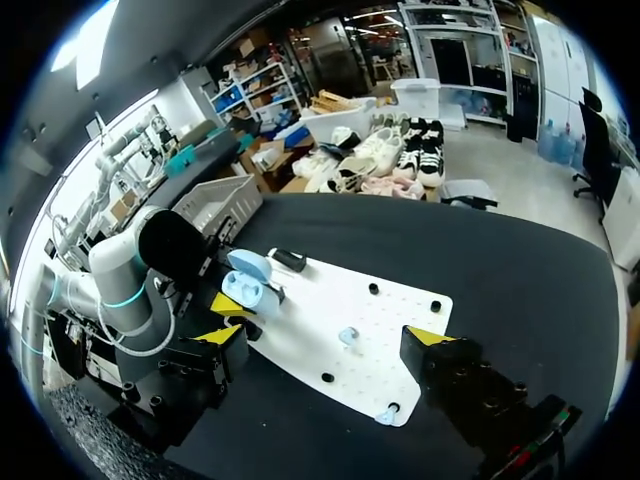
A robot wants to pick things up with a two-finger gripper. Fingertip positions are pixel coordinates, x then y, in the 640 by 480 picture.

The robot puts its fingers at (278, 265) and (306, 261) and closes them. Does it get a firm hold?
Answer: No

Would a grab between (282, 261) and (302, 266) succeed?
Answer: No

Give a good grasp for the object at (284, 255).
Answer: [[285, 274], [298, 253]]

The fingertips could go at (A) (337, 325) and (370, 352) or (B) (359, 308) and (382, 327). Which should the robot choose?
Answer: A

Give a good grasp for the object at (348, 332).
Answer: [[332, 324], [374, 355]]

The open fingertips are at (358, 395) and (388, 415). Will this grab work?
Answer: No

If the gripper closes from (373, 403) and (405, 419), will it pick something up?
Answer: Yes

